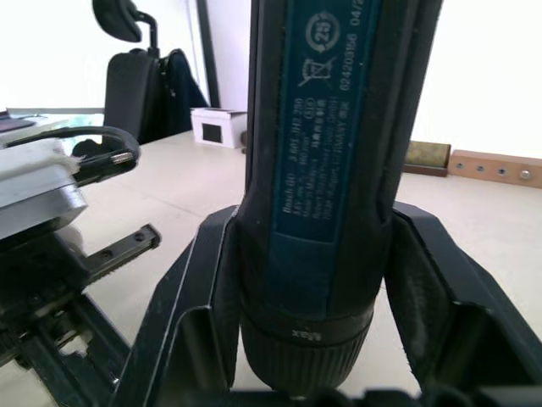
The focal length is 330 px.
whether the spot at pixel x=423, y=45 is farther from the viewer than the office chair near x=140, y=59 nope
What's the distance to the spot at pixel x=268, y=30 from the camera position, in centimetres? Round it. Depth: 6 centimetres.
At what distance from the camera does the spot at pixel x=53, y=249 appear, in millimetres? Approximately 140 millimetres.
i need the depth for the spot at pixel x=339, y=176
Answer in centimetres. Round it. I'd say 6 centimetres.
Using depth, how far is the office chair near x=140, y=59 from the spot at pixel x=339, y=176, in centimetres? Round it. approx 93 centimetres
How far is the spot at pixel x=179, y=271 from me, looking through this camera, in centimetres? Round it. About 6 centimetres from the camera.
